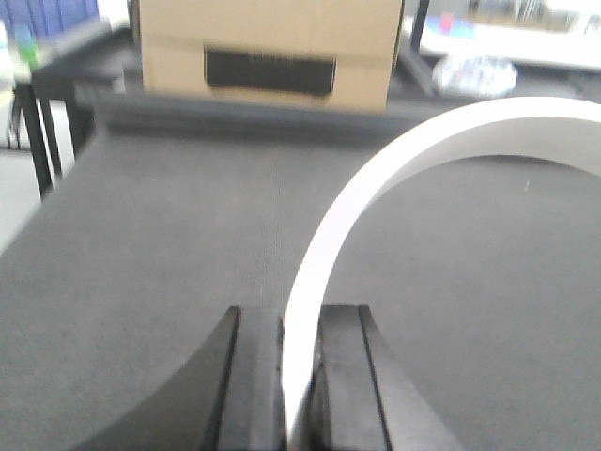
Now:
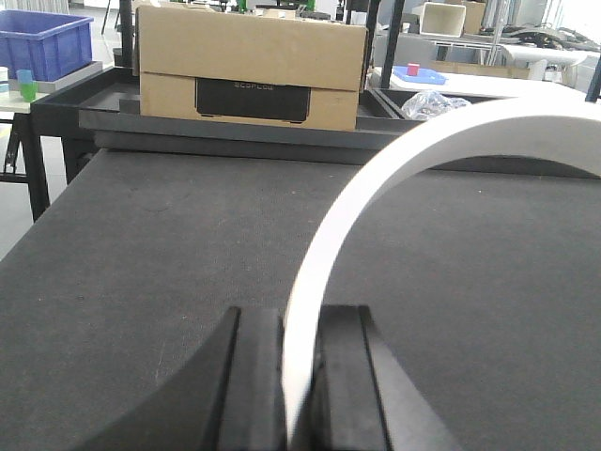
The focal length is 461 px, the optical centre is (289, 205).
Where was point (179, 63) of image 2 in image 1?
[186, 27]
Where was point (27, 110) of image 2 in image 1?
[27, 77]
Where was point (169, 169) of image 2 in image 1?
[176, 151]
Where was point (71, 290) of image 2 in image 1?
[59, 312]
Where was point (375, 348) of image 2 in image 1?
on the gripper
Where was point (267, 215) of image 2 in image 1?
[285, 211]
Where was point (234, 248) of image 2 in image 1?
[247, 255]
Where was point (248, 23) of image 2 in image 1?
out of view
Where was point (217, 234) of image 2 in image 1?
[228, 236]
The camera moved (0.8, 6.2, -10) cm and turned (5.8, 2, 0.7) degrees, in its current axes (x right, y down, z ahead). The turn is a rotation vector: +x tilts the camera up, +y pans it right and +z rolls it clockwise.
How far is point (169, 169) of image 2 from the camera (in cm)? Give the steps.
In image 1: (176, 151)
Lens distortion: small
Without the rotation = (176, 151) rotated by (-5.8, -2, -0.7) degrees = (159, 199)
Shift in y = 199 - 169 = 30 px
Pixels from centre = 199 - 205 = -6 px
Depth = (focal length * move down - pixels from centre * move ahead) / shift = (461 * 6.2 - (-6) * (-10)) / 30 = (2858.2 - 60) / 30 = 2798.2 / 30 = 93.3 cm
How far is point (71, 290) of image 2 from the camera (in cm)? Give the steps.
In image 1: (59, 312)
Lens distortion: small
Without the rotation = (59, 312) rotated by (-5.8, -2, -0.7) degrees = (33, 368)
Shift in y = 368 - 290 = 78 px
Pixels from centre = 368 - 205 = 163 px
Depth = (focal length * move down - pixels from centre * move ahead) / shift = (461 * 6.2 - 163 * (-10)) / 78 = (2858.2 - (-1630)) / 78 = 4488.2 / 78 = 57.5 cm
